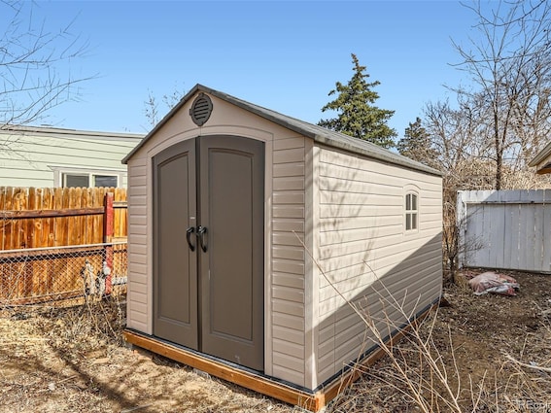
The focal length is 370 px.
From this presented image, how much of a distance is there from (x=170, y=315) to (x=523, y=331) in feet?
14.3

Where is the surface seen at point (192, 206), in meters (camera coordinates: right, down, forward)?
(-0.80, 0.00, 3.55)

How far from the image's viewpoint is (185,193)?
3634mm

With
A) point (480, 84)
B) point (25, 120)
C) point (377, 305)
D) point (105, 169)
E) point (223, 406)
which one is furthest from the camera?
point (480, 84)

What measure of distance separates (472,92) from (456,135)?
1.56m

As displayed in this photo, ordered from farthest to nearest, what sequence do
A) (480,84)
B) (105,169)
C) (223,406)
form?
(480,84) > (105,169) > (223,406)

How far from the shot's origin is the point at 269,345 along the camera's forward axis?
9.79 feet

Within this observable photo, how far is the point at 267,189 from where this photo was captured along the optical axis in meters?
3.02

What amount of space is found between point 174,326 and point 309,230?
189 centimetres

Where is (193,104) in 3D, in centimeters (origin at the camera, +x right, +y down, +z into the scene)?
(-79, -99, 358)

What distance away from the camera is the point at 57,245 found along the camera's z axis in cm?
565

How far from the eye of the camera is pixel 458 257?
8.41 m

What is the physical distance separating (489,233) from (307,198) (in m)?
7.28

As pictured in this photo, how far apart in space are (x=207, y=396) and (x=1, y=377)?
208 centimetres

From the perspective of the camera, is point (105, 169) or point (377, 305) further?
point (105, 169)

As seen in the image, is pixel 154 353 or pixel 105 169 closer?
pixel 154 353

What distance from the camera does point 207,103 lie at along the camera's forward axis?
347cm

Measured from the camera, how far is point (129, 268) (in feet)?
13.8

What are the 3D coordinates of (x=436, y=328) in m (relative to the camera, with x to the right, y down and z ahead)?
(2.12, 1.61, 4.91)

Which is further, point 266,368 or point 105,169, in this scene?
point 105,169

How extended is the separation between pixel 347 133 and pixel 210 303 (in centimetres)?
1745

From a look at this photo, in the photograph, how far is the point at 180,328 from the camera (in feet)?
12.1

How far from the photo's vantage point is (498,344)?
435 centimetres
